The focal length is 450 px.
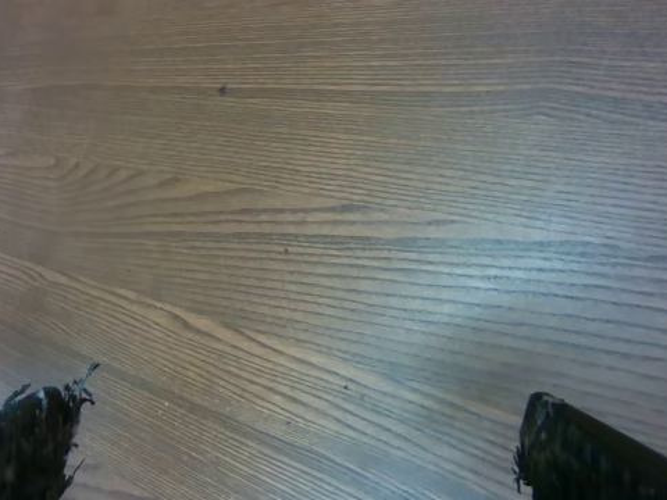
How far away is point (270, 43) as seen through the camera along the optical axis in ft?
1.342

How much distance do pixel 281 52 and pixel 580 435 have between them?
1.303 ft

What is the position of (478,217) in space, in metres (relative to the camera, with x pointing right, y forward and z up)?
(0.102, 0.325, 0.023)

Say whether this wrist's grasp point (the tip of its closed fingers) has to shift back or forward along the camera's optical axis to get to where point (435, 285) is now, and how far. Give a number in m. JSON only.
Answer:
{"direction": "forward", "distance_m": 0.233}

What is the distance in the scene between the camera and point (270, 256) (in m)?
0.378

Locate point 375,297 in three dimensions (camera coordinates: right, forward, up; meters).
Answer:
(0.031, 0.342, -0.036)

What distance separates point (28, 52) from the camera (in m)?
0.539

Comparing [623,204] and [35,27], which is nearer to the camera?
[623,204]

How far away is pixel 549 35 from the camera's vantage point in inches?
12.79

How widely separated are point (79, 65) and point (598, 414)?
23.37 inches

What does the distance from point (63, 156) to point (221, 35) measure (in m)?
0.229

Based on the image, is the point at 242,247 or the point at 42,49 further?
the point at 42,49

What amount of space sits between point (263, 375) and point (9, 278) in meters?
0.348

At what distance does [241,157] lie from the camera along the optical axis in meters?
0.403

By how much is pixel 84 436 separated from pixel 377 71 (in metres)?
0.432

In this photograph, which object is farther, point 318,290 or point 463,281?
point 318,290

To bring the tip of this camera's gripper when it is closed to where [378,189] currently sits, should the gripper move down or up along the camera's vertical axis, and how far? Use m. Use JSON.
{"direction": "up", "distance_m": 0.081}

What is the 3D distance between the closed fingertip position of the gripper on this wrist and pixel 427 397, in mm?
245

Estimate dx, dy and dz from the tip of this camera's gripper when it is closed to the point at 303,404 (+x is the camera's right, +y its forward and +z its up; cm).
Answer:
(-1.7, 25.5, -8.6)

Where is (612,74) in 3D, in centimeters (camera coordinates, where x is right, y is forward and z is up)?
(18.4, 30.8, 11.7)

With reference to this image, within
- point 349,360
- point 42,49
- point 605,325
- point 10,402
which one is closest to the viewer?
point 605,325

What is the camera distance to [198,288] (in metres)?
0.399

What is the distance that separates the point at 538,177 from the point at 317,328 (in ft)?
0.631

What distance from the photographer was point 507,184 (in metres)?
0.321

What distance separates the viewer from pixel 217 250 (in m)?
0.398

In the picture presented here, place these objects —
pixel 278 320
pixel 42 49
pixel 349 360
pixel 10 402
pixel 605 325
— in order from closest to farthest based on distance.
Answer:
pixel 605 325 < pixel 349 360 < pixel 278 320 < pixel 10 402 < pixel 42 49

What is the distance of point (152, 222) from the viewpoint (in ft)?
1.406
